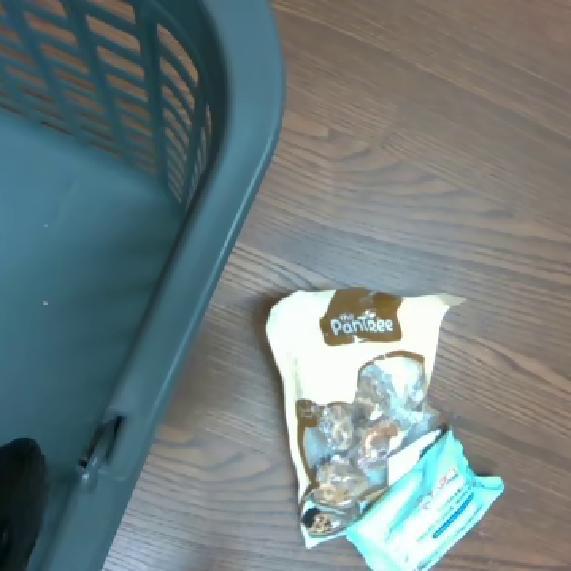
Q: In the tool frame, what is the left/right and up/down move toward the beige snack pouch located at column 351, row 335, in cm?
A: 3.2cm right, 13.8cm down
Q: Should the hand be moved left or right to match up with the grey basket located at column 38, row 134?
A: left
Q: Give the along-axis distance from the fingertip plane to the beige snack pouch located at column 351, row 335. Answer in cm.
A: approx. 27.3cm
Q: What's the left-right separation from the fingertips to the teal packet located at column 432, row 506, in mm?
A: 98mm right
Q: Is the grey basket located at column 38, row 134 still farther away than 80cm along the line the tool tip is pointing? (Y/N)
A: N
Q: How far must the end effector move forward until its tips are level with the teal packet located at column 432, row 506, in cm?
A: approx. 22.2cm
